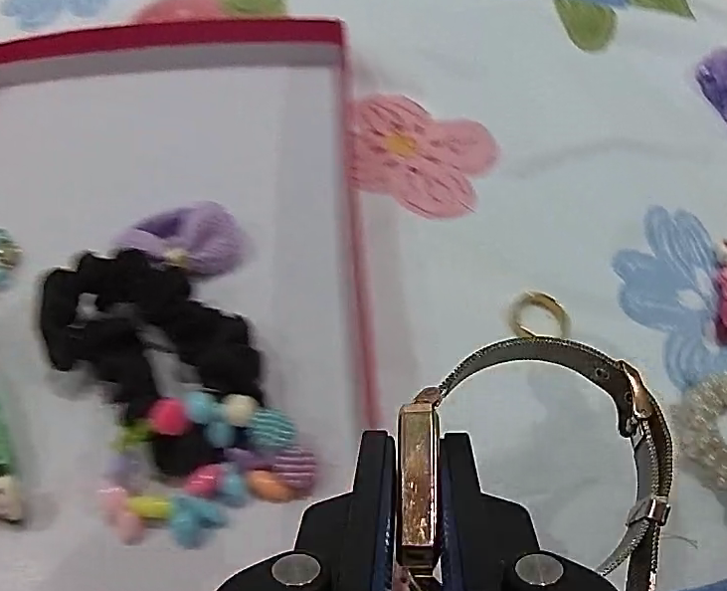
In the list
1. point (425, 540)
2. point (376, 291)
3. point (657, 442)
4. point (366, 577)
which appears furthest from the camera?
point (376, 291)

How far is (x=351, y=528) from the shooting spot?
3.67 inches

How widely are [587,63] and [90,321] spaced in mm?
313

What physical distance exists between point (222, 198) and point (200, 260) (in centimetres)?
4.1

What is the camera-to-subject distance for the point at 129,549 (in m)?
0.17

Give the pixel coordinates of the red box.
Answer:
(357,199)

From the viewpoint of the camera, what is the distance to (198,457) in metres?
0.18

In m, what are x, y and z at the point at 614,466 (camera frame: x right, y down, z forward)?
(0.091, 0.063, 0.205)

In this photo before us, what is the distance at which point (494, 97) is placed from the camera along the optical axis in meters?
0.31

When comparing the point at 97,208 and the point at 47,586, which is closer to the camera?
the point at 47,586

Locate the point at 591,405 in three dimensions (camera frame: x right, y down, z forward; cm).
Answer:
(8.6, 4.2, 21.9)

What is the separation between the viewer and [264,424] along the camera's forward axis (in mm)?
181

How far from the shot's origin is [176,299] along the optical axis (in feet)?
0.67

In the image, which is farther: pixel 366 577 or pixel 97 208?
pixel 97 208

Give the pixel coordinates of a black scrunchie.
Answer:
(143, 318)

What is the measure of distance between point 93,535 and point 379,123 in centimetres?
22.0

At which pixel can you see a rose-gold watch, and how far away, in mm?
(642, 428), 124 mm

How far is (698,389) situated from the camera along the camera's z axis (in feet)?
0.74

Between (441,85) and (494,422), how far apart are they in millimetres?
187

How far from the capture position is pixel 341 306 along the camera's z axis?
0.23m
